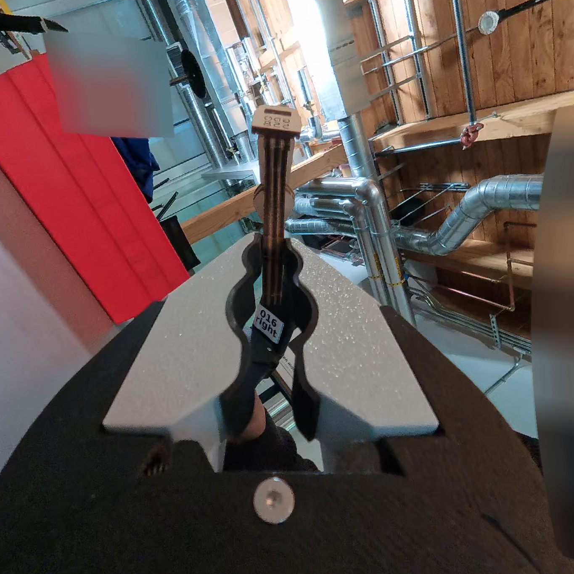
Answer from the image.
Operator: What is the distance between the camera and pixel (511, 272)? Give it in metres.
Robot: 2.67
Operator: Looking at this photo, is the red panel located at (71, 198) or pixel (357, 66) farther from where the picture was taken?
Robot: pixel (357, 66)
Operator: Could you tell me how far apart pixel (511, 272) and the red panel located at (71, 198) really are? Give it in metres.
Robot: 3.05
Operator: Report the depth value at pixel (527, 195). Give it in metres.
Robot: 1.91
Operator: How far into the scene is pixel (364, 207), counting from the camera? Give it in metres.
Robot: 2.89
